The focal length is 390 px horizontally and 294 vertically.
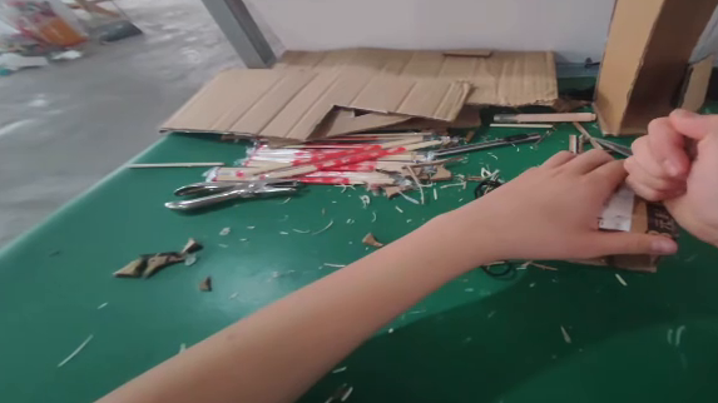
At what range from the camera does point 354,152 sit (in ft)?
1.515

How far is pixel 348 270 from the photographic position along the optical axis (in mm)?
244

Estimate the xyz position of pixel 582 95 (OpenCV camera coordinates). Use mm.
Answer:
(284, -180, 438)

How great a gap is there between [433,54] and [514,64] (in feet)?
0.431

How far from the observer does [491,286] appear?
297 millimetres

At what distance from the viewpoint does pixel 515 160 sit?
390mm

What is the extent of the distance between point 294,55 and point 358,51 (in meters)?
0.107

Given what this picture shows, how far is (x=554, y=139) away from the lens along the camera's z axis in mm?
396

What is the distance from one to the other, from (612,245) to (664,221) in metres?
0.043

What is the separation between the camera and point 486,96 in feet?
1.399

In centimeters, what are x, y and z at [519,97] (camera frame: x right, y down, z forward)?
(17.8, -15.5, 40.6)

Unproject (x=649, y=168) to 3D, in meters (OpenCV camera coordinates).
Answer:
(0.171, -0.022, 0.198)

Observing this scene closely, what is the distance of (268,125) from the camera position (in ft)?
1.695

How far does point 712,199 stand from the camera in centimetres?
16.6

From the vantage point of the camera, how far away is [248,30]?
24.40 inches

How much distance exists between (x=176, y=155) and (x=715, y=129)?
56.5cm

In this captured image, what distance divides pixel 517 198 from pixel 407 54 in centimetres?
43.7
